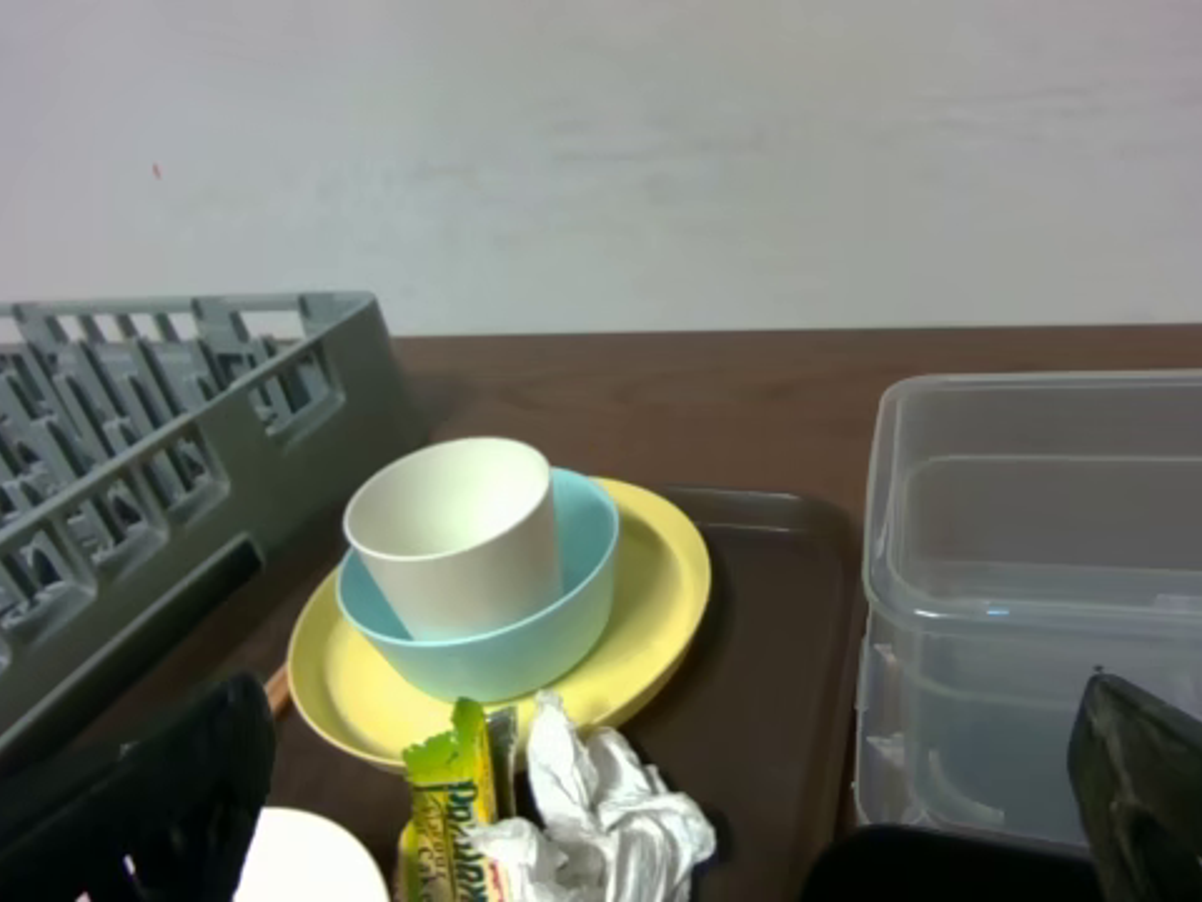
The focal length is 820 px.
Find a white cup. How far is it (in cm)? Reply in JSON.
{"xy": [449, 514], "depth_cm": 32.1}
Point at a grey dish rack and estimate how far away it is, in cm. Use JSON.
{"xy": [148, 402], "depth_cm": 59.3}
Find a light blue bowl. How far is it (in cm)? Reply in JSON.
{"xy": [499, 665], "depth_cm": 30.5}
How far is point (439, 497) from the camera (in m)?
0.320
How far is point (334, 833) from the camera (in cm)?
23.1
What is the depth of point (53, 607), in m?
0.327
